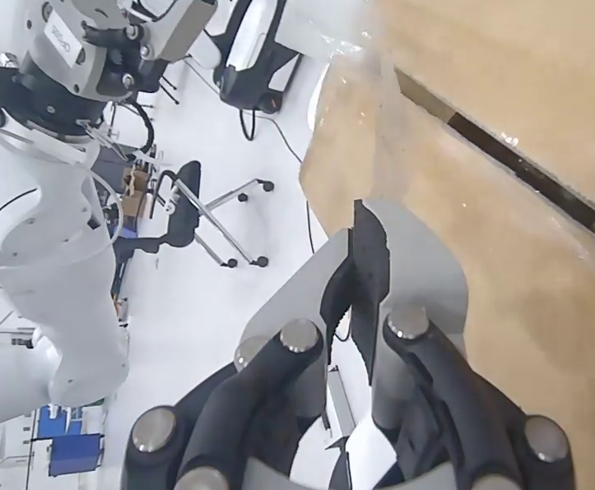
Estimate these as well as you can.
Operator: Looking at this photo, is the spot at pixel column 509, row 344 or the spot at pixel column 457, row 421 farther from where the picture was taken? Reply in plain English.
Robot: I'd go with the spot at pixel column 509, row 344.
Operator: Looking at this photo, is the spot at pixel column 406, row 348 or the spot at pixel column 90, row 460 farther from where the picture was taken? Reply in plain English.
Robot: I'd go with the spot at pixel column 90, row 460.
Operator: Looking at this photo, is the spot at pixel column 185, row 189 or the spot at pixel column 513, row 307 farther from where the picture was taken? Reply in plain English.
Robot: I'd go with the spot at pixel column 185, row 189.
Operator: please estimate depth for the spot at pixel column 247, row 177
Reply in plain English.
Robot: I'd estimate 262.9 cm.
